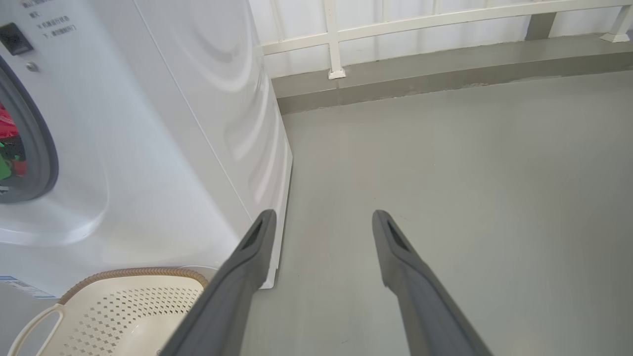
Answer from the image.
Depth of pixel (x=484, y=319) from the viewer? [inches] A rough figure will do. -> Somewhere near 16 inches.
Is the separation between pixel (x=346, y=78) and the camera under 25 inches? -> no
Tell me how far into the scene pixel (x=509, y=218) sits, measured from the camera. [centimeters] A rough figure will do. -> Its depth is about 52 centimeters.
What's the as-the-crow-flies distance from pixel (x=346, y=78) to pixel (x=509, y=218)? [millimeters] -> It's about 823 millimeters.
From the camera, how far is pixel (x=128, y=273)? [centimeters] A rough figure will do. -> 41 centimeters or so.
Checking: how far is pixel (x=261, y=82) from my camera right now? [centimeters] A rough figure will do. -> It's roughly 54 centimeters from the lens.
